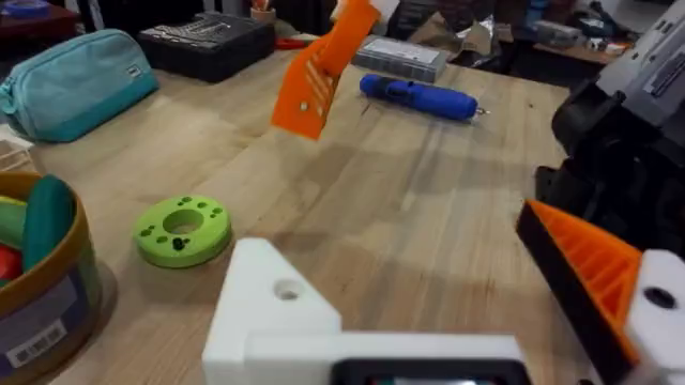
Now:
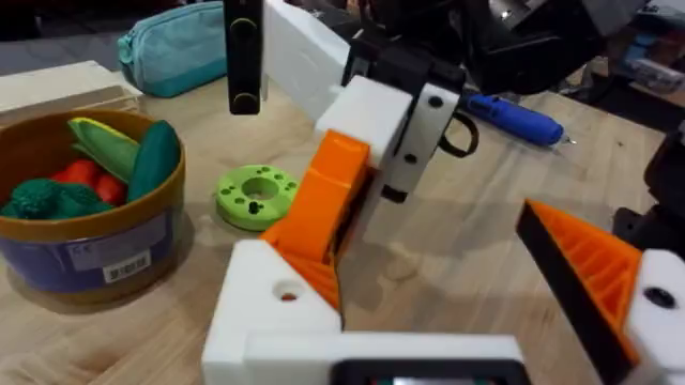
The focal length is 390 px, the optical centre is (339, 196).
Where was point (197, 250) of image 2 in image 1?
[124, 303]
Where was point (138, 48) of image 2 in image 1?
[21, 95]
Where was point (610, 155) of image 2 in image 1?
[523, 118]
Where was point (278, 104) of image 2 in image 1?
[193, 127]
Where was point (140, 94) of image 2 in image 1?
[31, 146]
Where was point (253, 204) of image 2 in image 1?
[176, 241]
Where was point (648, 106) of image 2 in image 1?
[552, 64]
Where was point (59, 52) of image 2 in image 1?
out of view
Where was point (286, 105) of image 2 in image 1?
[202, 126]
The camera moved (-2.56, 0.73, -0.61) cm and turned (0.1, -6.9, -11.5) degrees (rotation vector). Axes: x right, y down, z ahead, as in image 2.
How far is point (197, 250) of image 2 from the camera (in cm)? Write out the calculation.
Match in image 1: (124, 303)
Lens distortion: small
Without the rotation = (124, 303) rotated by (-0.1, 6.9, 11.5) degrees = (166, 260)
Shift in x = 166 − 197 = -31 px
Pixels from centre = 166 − 339 = -173 px
Depth = (focal length × move right − pixels from centre × move ahead) ÷ shift = (390 × (-2.56) − (-173) × (-0.61)) ÷ (-31) = (-998.4 − 105.53) ÷ (-31) = -1103.93 ÷ (-31) = 35.6 cm
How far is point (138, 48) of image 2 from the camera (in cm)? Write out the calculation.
Match in image 1: (21, 95)
Lens distortion: small
Without the rotation = (21, 95) rotated by (-0.1, 6.9, 11.5) degrees = (116, 52)
Shift in x = 116 − 138 = -22 px
Pixels from centre = 116 − 339 = -223 px
Depth = (focal length × move right − pixels from centre × move ahead) ÷ shift = (390 × (-2.56) − (-223) × (-0.61)) ÷ (-22) = (-998.4 − 136.03) ÷ (-22) = -1134.43 ÷ (-22) = 51.6 cm
